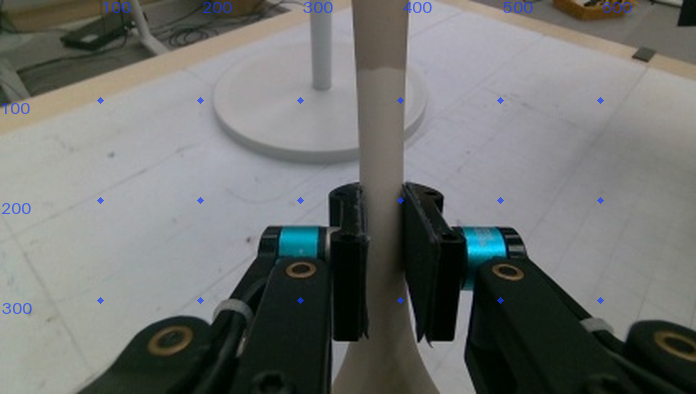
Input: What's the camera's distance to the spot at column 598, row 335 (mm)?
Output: 59 mm.
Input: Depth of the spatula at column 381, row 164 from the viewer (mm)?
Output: 88 mm.
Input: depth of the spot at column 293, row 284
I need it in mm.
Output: 65 mm.
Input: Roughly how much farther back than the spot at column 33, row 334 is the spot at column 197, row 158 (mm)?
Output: 100 mm.
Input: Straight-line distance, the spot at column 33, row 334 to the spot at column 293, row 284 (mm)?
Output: 210 mm.
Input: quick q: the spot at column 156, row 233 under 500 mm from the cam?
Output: Yes.
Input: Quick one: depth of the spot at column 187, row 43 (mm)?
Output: 1886 mm.
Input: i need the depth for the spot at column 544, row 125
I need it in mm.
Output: 336 mm.
